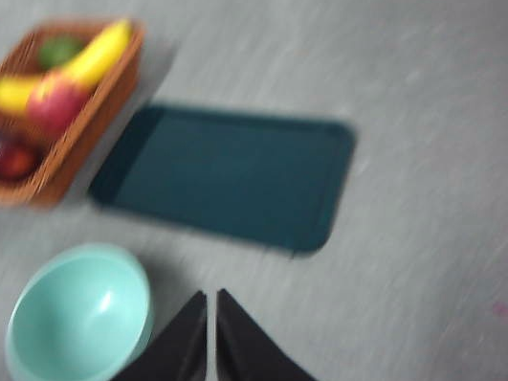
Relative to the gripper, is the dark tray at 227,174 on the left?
no
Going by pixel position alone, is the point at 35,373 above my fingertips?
no
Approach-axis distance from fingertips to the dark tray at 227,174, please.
roughly 12.9 in
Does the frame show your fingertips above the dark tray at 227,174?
no
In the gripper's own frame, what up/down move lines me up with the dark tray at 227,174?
down 2.6 in
